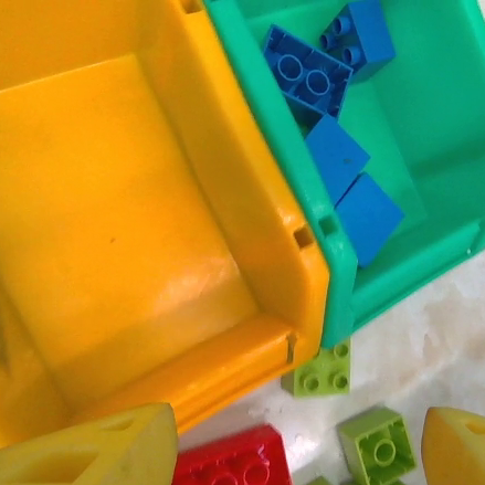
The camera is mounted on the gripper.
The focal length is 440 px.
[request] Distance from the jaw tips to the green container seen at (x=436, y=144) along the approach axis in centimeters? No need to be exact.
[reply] 17 centimetres
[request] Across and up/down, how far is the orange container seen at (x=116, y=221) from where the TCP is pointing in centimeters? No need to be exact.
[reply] 9 centimetres to the left, 0 centimetres up
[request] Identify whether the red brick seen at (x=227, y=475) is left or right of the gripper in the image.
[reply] left
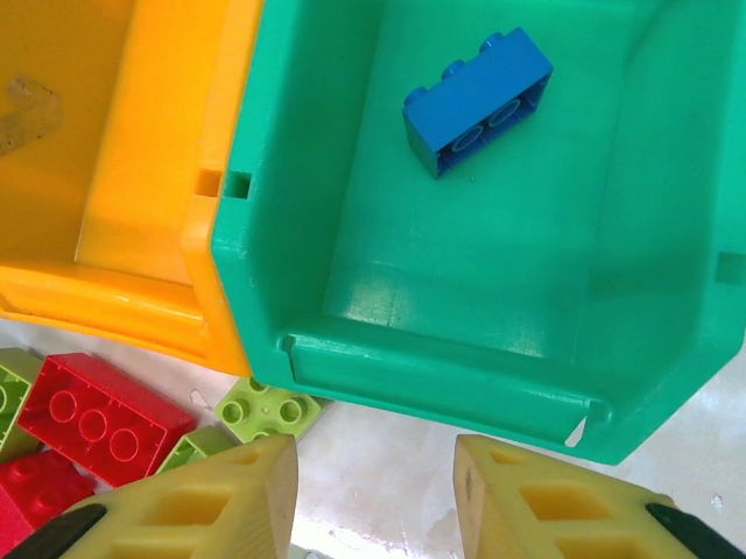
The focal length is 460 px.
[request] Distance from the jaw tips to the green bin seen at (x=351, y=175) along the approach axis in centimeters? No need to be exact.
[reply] 12 centimetres
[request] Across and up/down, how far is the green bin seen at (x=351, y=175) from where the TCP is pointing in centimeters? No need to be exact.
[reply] 1 centimetre to the left, 3 centimetres up
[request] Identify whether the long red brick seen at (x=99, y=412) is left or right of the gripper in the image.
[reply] left
